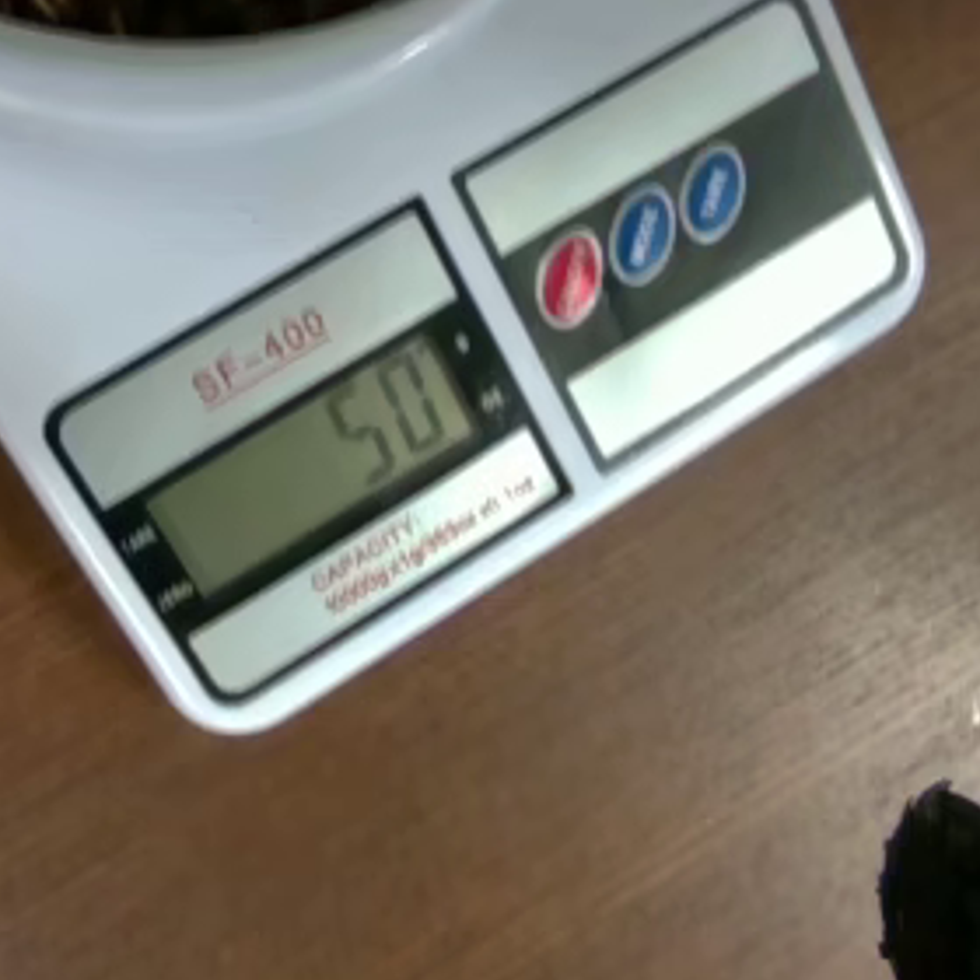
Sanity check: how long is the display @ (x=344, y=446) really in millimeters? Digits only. 51
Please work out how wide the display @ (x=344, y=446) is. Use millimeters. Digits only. 18
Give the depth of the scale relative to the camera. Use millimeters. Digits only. 177
